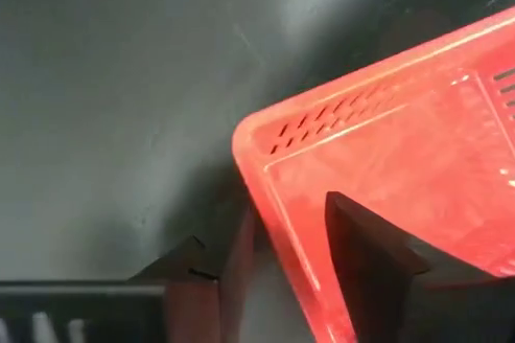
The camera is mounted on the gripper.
To face the red basket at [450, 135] head-on, the hand should translate 7.9 centimeters right and 0.7 centimeters up.
Along the gripper's pointing direction, the red basket lies ahead of the fingertips by 6.3 centimeters.
